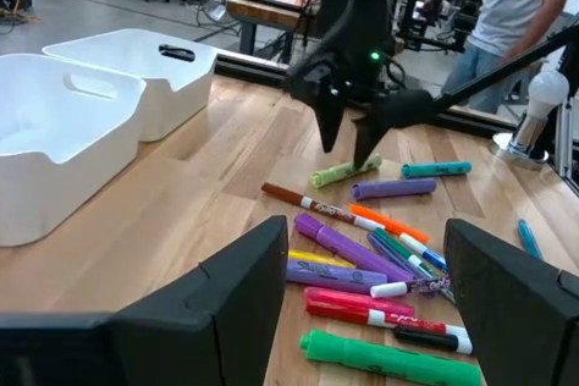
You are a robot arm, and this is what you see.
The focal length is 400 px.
Looking at the front of a transparency of this image, is the green marker located at 404,367 on the right or left of the purple marker located at 313,229?
1. left
2. right
2. right
Turning the image 90 degrees clockwise, in which half would the green marker located at 404,367 land, top or bottom?
1. bottom
2. top
1. bottom
